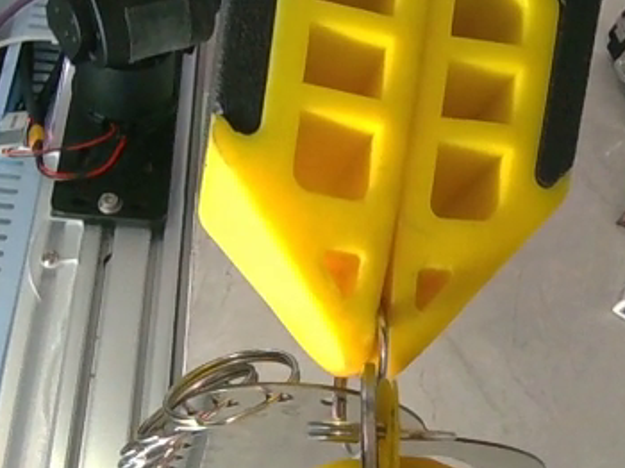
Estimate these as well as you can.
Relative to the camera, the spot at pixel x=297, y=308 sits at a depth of ten centimetres.
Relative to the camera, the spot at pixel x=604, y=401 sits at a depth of forty-six centimetres.
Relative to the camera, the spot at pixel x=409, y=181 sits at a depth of nine centimetres.
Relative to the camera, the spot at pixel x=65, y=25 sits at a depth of forty centimetres.
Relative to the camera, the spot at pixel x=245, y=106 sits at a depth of nine centimetres.
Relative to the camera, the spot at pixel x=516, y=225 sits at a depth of ten centimetres.
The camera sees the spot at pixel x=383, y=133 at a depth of nine centimetres.
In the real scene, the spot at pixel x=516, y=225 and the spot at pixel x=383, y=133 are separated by two centimetres, point to point.
